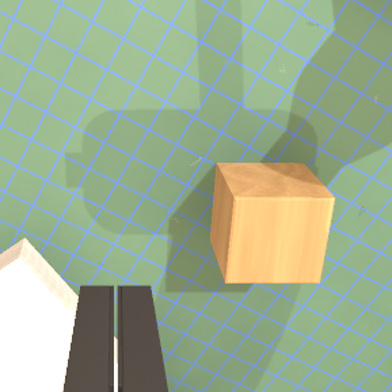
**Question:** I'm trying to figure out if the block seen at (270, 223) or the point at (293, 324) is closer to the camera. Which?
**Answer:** That's the block seen at (270, 223).

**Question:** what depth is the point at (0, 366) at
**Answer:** Approximately 270mm.

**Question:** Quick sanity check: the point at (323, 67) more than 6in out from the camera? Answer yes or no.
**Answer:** yes

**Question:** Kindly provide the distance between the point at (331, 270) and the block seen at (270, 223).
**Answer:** About 80mm.

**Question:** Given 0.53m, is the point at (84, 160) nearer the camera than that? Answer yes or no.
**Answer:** yes

